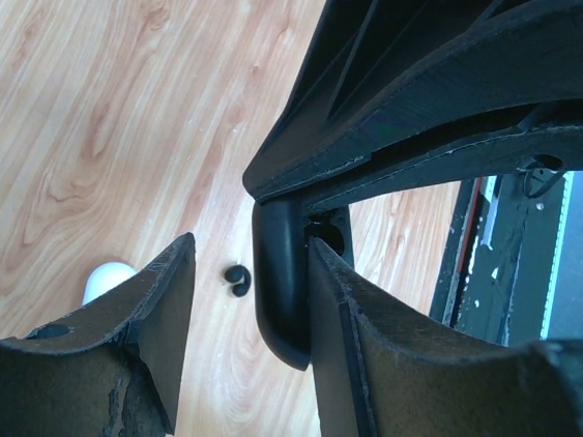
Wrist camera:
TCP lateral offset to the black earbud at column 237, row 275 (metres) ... left by 0.012
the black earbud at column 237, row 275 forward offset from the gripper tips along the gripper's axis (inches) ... 4.1
